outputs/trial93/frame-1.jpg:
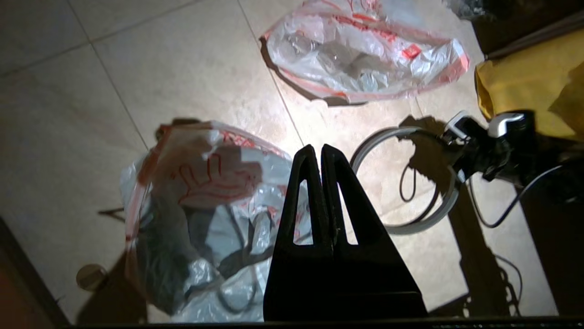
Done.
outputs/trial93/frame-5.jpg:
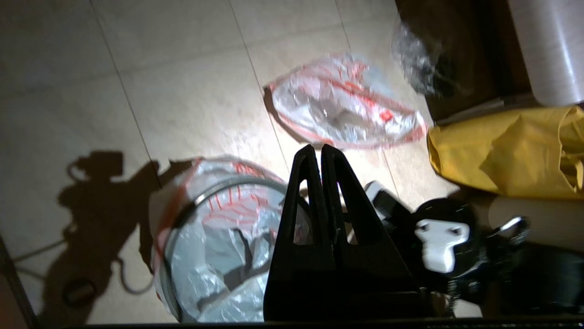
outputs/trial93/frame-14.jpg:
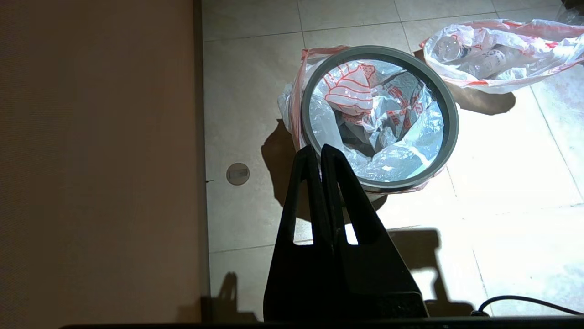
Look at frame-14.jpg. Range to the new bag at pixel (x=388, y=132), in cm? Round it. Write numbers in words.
Fifty-eight centimetres.

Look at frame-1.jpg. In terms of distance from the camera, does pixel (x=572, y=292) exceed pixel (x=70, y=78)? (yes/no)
Yes.

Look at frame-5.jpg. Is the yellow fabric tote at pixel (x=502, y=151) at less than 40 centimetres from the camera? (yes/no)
No.

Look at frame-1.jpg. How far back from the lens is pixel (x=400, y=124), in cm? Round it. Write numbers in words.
Seventy-two centimetres.

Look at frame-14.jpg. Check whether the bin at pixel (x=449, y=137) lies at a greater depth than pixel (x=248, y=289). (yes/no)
No.

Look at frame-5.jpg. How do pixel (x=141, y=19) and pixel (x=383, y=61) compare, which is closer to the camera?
Pixel (x=141, y=19).

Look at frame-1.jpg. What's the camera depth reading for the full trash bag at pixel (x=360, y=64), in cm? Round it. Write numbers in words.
Fifty-six centimetres.

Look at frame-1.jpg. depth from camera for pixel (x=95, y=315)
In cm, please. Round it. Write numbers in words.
Sixty-four centimetres.

